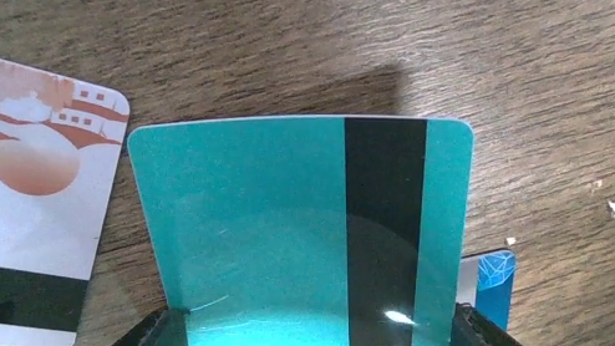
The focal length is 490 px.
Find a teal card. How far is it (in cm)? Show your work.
Position in the image: (308, 234)
Edge pixels: (163, 284), (456, 284)
Size in pixels = 456 - 163 = 293 px
Physical size ≈ 5.4 cm
Depth = focal length × physical size / size in pixels = 490 × 5.4 / 293 = 9.0 cm
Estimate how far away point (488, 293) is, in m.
0.108
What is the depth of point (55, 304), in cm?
8.7
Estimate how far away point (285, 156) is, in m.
0.078
